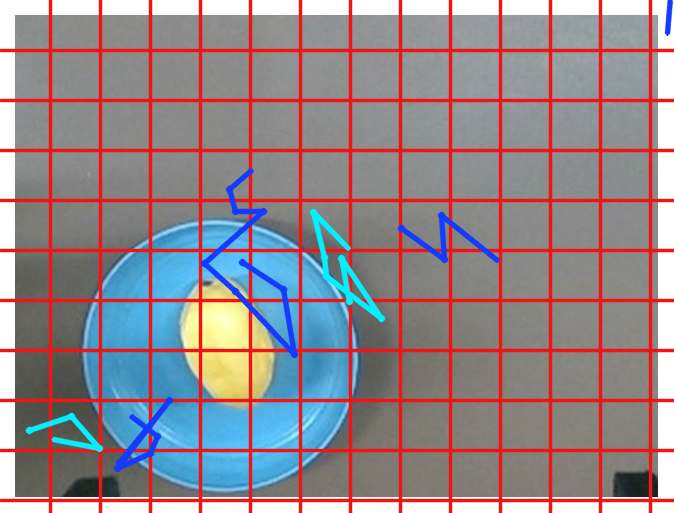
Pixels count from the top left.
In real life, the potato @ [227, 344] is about 9 cm long.
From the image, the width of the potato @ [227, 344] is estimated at 6 cm.
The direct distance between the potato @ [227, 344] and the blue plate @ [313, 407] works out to 9 cm.
